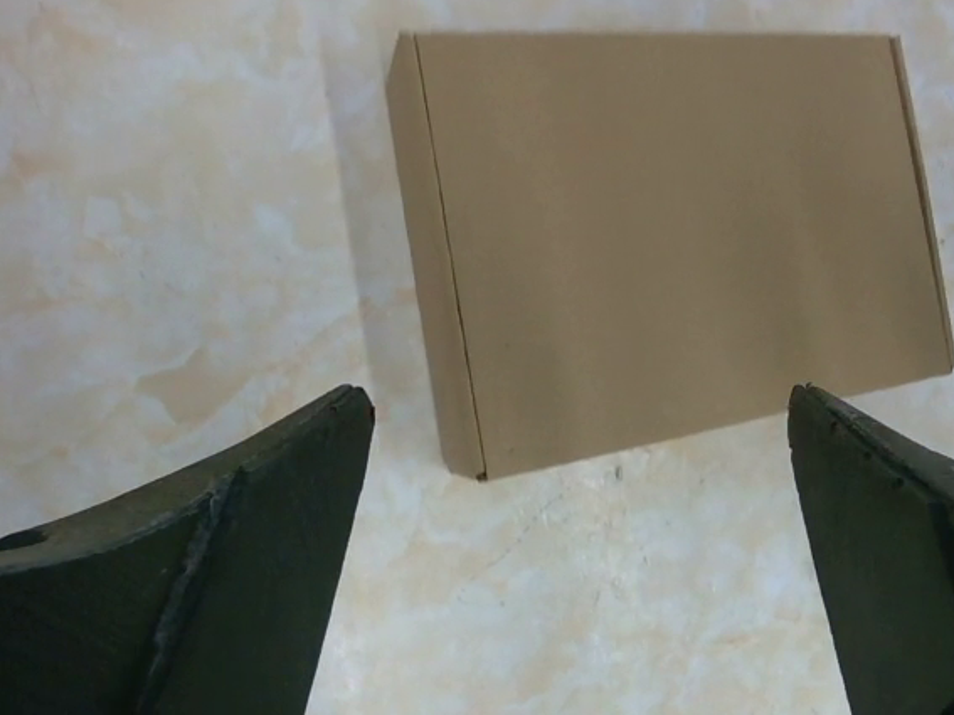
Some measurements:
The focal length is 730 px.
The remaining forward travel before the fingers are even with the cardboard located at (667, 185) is 0.17m.
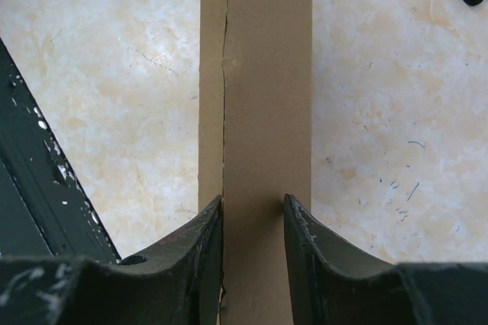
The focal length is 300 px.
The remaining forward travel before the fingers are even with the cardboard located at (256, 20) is 0.06m.
